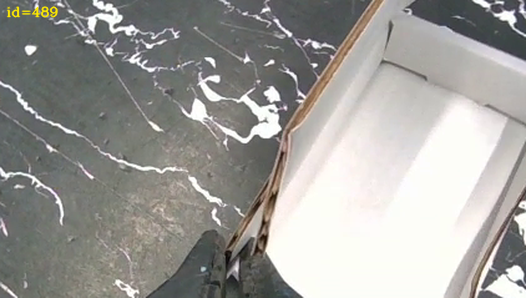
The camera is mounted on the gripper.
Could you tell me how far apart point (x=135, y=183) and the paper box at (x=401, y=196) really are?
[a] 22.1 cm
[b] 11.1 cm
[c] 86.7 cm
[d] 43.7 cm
[b]
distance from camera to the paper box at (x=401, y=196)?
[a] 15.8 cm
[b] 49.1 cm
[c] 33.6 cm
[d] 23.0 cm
[d]
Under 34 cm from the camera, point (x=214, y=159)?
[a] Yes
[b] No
[a]
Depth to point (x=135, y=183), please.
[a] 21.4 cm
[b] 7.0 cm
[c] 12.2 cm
[a]
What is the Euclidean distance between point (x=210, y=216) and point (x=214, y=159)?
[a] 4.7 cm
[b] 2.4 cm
[b]
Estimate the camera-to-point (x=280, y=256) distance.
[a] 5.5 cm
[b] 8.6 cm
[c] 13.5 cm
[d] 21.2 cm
[d]
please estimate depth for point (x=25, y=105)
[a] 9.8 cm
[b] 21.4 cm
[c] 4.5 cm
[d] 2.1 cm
[b]
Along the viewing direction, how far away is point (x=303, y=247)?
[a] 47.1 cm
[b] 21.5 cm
[b]
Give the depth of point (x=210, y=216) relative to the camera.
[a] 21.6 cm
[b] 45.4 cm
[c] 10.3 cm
[a]
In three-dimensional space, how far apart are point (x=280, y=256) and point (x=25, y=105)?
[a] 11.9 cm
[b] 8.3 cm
[a]
